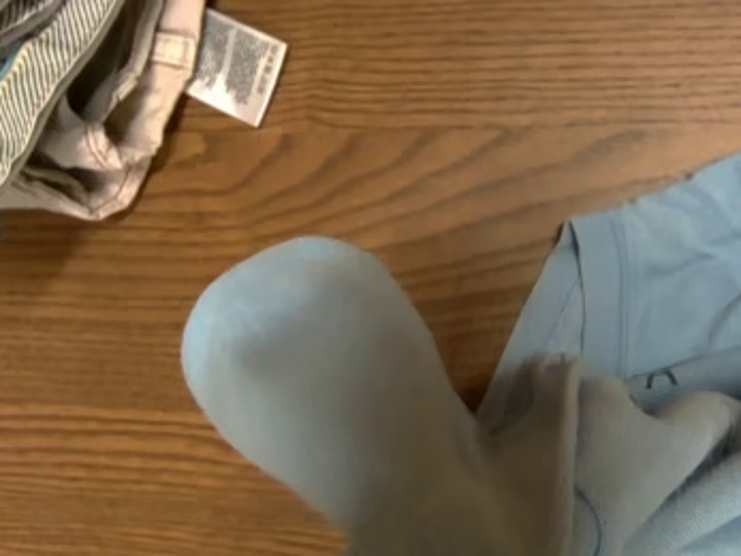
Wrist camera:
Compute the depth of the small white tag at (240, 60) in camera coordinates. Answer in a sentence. In camera coordinates, the small white tag at (240, 60) has a depth of 29.2 cm.
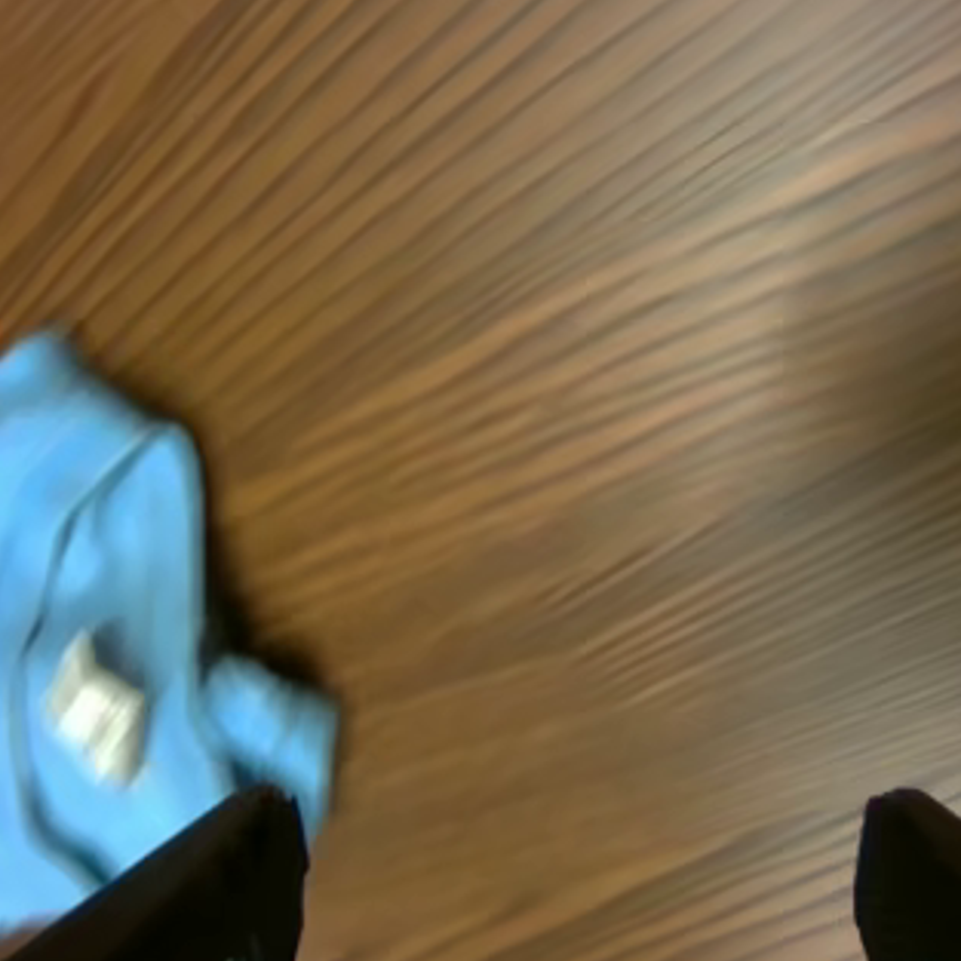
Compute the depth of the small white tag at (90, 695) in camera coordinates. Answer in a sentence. In camera coordinates, the small white tag at (90, 695) has a depth of 28.7 cm.
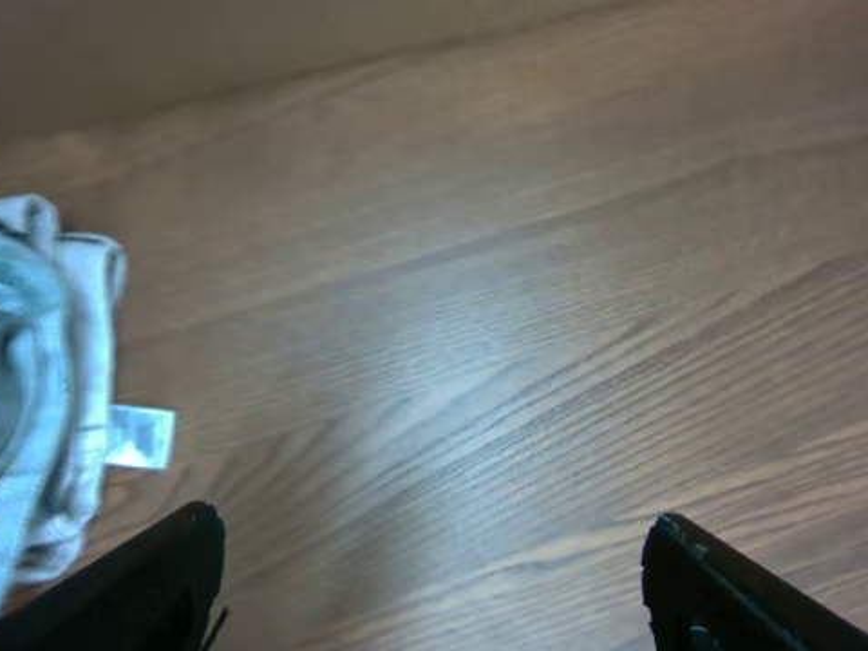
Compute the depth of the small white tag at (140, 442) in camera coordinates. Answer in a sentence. In camera coordinates, the small white tag at (140, 442) has a depth of 36.7 cm.
